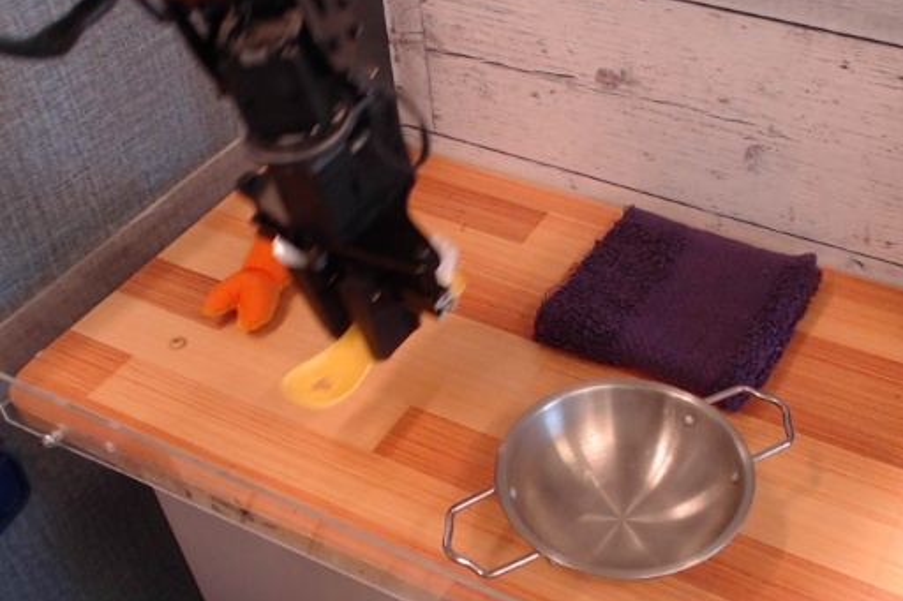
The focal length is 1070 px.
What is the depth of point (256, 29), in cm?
35.5
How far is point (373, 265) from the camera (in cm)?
41.0
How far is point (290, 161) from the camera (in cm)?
36.8
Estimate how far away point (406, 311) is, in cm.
44.8
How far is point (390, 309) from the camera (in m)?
0.423
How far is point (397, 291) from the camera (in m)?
0.415
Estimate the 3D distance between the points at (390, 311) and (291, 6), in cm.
11.9
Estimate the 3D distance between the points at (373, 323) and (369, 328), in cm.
0.7
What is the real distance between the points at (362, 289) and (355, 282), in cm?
0.4
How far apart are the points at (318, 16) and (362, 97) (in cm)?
4.5
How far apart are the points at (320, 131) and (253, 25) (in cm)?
4.0
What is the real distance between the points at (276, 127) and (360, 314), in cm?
8.7
